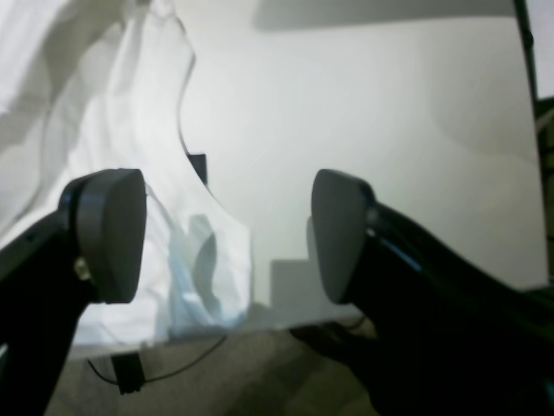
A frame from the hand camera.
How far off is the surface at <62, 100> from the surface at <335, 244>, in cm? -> Roughly 19 centimetres in a straight line.
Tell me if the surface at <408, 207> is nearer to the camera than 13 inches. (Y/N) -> Y
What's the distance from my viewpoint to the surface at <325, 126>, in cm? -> It's roughly 21 centimetres from the lens.
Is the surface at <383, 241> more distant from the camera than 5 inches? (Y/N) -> N
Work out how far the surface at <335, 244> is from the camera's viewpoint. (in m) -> The camera is 0.09 metres from the surface at <335, 244>.
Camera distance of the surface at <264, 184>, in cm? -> Depth: 21 centimetres.
